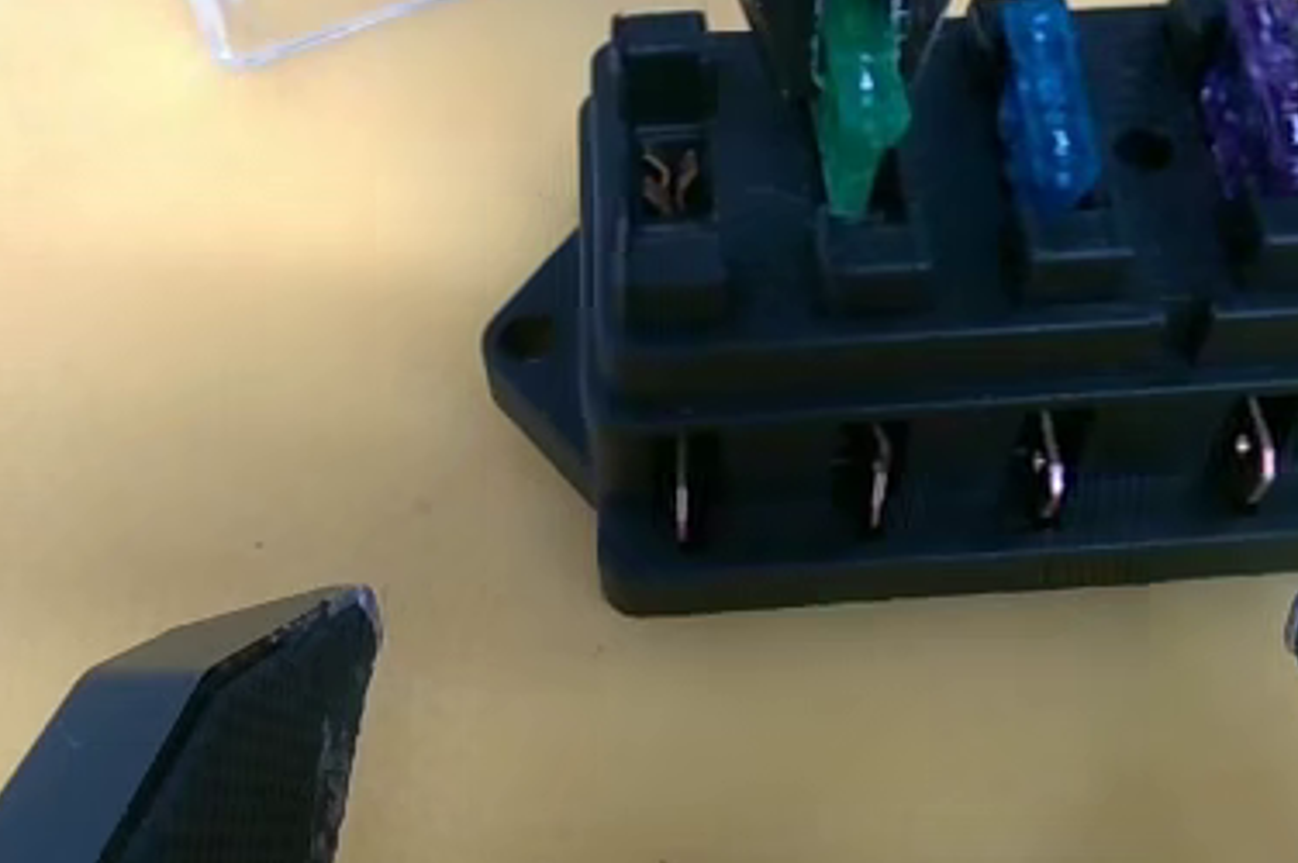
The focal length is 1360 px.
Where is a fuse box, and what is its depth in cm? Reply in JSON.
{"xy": [1241, 277], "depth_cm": 11.2}
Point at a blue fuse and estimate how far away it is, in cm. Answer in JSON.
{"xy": [1047, 132], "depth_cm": 11.1}
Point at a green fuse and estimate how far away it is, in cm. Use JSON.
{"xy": [864, 112], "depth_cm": 9.9}
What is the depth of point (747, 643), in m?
0.130
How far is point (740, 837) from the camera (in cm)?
12.0
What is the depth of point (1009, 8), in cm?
11.8
